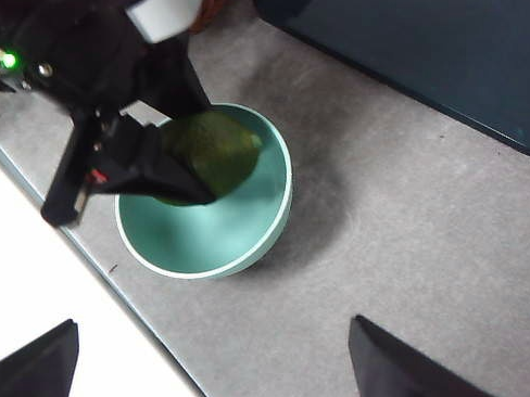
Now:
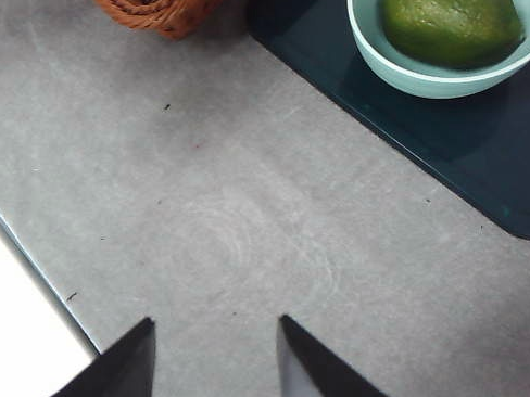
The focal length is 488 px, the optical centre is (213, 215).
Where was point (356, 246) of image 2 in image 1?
[374, 189]
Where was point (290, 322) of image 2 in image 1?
on the gripper
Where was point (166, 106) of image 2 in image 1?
hidden
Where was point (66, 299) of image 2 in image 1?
[109, 272]
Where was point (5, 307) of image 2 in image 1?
[56, 285]
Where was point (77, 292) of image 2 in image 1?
[118, 264]
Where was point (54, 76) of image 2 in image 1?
hidden
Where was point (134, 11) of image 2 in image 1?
hidden
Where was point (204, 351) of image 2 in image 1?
[235, 304]
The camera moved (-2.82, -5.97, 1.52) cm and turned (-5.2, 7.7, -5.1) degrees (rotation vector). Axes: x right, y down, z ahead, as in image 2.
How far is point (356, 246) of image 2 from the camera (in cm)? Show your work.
In image 1: (374, 189)
Lens distortion: small
Corrected for the turn = (374, 189) rotated by (5.2, -7.7, 5.1) degrees = (308, 157)
Disparity in y = 157 − 246 = -89 px
Pixels from centre = 157 − 215 = -58 px
Depth = (focal length × move down − pixels from centre × move ahead) / disparity = (488 × (-5.97) − (-58) × 1.52) / (-89) = (-2913.36 − (-88.16)) / (-89) = -2825.2 / (-89) = 31.7 cm
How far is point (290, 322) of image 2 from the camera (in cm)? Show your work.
In image 1: it moves with the camera, so can't triangulate
Depth ≈ 11.8 cm
